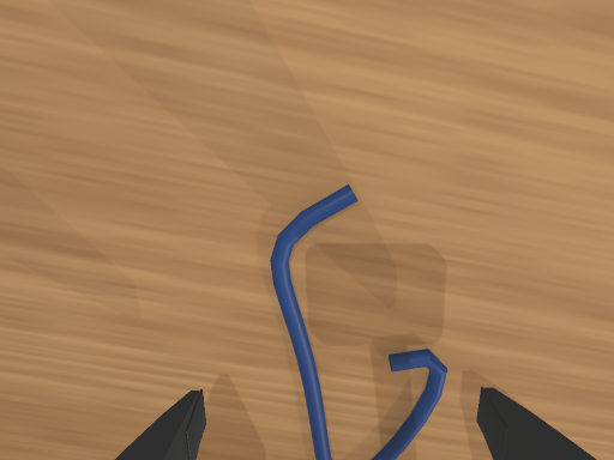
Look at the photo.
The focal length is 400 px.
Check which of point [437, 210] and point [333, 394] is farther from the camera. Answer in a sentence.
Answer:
Point [333, 394] is further.
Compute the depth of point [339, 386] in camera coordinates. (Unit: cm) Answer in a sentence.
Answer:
The depth is 17.0 centimetres.
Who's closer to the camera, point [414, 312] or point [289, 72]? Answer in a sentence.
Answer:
The closer one is point [289, 72].
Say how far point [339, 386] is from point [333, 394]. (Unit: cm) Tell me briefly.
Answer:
0.5 centimetres
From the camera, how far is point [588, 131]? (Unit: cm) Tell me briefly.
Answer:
Maybe 14.1 centimetres.
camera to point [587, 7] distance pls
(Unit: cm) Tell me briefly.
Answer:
Looks like 12.9 centimetres.
